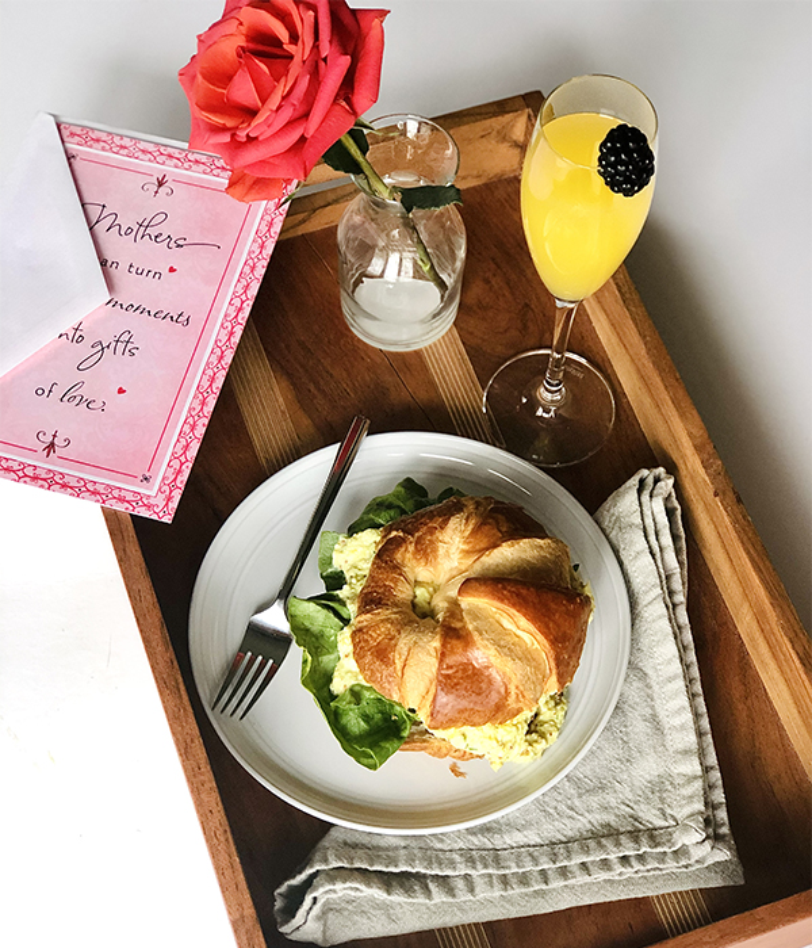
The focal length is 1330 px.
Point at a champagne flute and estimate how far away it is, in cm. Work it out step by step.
Pixel: (575, 257)
Opposite edges: (540, 466), (605, 76)
Size in the image = sqrt((605 - 540)^2 + (466 - 76)^2) = 395 px
Physical size: about 18.2 cm
Depth = focal length * physical size / size in the image = 1330 * 18.2 / 395 = 61.3 cm
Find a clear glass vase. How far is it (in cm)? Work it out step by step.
Pixel: (401, 243)
Opposite edges: (395, 348), (412, 115)
Size in the image = sqrt((412 - 395)^2 + (348 - 115)^2) = 234 px
Physical size: about 12.4 cm
Depth = focal length * physical size / size in the image = 1330 * 12.4 / 234 = 70.5 cm
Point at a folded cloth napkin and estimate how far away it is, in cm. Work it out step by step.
Pixel: (577, 818)
Opposite edges: (317, 944), (694, 664)
Size in the image = sqrt((694 - 317)^2 + (944 - 664)^2) = 470 px
Physical size: about 22.2 cm
Depth = focal length * physical size / size in the image = 1330 * 22.2 / 470 = 62.8 cm
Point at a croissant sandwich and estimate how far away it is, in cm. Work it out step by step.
Pixel: (454, 631)
Opposite edges: (321, 566), (570, 680)
Size in the image = sqrt((570 - 321)^2 + (680 - 566)^2) = 274 px
Physical size: about 12.5 cm
Depth = focal length * physical size / size in the image = 1330 * 12.5 / 274 = 60.7 cm
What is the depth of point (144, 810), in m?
0.688
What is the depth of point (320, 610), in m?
0.640
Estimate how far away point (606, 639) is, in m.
0.656
